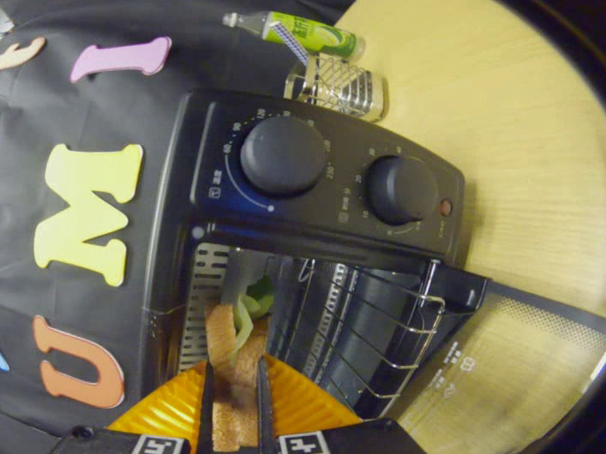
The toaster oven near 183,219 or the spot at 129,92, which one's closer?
the toaster oven near 183,219
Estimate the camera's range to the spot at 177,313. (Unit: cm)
10.2 centimeters
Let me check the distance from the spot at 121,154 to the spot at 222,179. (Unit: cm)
58.2 centimeters
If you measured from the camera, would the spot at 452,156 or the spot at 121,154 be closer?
the spot at 452,156
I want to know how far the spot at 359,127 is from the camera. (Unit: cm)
11.5 centimeters
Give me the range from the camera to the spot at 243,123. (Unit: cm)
10.0 centimeters
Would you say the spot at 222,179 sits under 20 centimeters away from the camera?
yes
